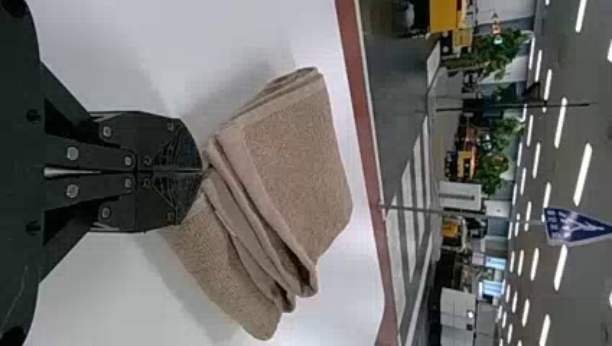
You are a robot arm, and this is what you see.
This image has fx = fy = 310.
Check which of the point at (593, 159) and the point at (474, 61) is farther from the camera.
The point at (474, 61).

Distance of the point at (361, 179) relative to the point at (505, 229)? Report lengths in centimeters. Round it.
1288 cm.

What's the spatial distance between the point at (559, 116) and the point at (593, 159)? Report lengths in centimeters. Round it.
276 cm.

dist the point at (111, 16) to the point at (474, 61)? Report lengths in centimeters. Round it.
902 cm.

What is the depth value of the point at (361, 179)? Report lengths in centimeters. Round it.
57 cm.

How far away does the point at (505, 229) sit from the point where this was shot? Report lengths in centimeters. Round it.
1113 cm.

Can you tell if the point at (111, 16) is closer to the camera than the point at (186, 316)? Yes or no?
Yes.

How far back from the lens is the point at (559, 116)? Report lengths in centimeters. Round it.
734 cm.

